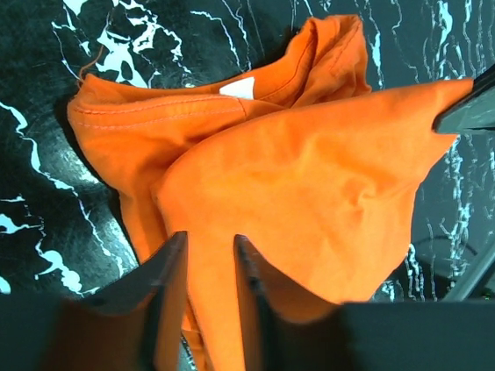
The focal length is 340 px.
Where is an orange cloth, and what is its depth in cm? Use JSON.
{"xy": [311, 169], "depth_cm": 21.5}
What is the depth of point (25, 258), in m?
0.17
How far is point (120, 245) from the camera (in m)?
0.20
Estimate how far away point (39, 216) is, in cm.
16.9
